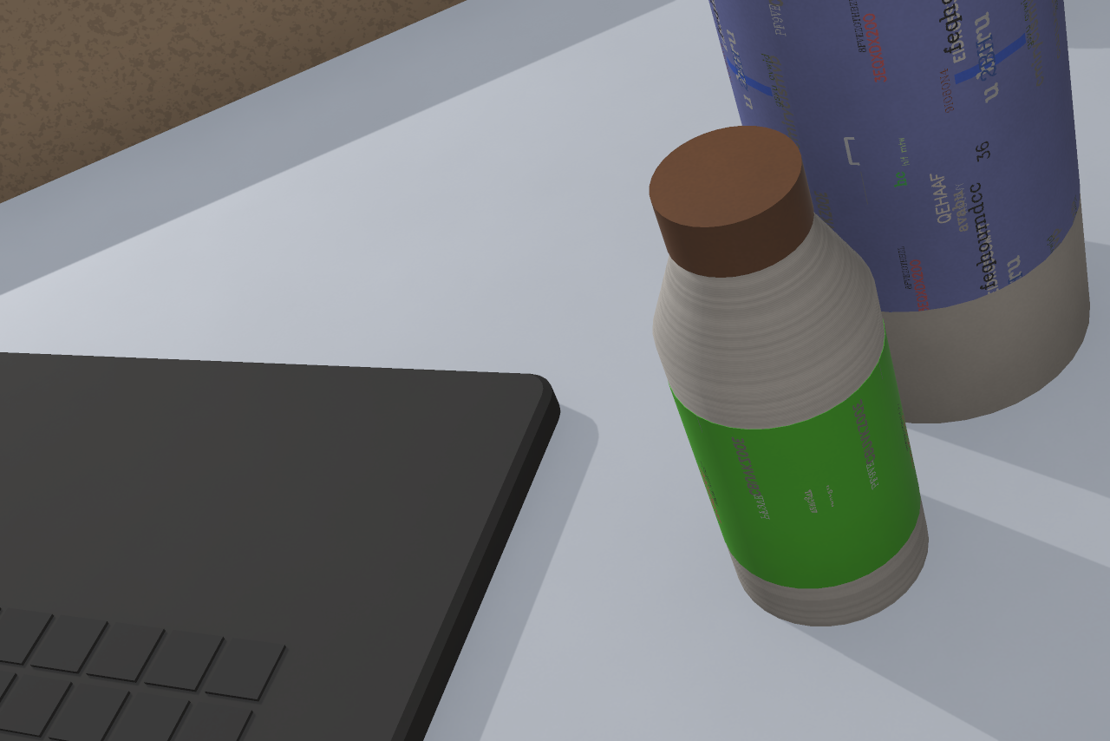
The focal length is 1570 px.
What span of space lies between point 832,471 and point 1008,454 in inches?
3.03

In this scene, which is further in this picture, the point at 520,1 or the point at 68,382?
the point at 520,1

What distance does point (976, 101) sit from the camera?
33.1cm

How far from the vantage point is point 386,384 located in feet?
1.48

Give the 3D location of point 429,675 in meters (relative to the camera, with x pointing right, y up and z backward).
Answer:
(-0.030, -0.073, -0.376)

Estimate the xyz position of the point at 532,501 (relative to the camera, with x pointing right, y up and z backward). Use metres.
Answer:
(-0.006, -0.035, -0.420)

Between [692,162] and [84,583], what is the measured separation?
22.3 centimetres

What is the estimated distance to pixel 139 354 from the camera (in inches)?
20.41

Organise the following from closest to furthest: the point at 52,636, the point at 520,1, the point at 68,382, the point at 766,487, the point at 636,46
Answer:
the point at 766,487, the point at 52,636, the point at 68,382, the point at 636,46, the point at 520,1

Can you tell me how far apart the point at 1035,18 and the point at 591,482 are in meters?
0.16

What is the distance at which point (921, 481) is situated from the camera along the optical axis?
1.267 ft

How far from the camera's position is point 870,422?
32.6cm

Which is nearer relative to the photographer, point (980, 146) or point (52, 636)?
point (980, 146)

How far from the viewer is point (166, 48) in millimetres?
594

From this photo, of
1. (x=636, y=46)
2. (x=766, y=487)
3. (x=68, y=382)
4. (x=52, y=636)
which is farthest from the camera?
(x=636, y=46)

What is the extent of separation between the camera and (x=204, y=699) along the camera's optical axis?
0.39 metres

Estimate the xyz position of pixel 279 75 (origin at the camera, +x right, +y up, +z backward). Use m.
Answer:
(-0.108, 0.115, -0.615)

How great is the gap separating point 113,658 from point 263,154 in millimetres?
233

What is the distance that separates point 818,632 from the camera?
36.4 cm

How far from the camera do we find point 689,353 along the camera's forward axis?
1.035ft

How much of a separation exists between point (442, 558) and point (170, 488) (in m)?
0.10

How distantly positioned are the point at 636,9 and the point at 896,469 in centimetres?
28.4

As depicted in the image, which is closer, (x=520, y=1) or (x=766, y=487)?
(x=766, y=487)
